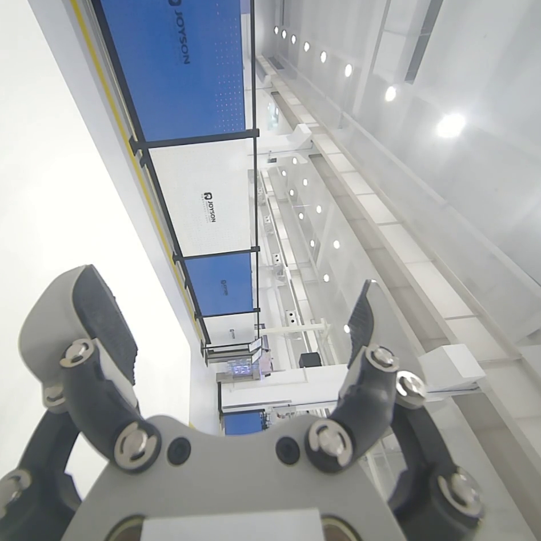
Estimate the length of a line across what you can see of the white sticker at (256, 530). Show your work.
True size ≈ 3.3 cm
Endpoints: (142, 530), (321, 530)
Size in the image = 321 - 142 = 179 px
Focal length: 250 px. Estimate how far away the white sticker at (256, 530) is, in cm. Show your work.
Distance from the camera = focal length × true size / size in the image = 250 × 3.3 / 179 = 4.6 cm
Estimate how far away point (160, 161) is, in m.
2.244
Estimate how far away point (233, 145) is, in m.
2.175
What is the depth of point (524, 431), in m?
2.533
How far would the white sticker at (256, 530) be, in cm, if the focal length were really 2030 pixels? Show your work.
Distance from the camera = focal length × true size / size in the image = 2030 × 3.3 / 179 = 37.4 cm
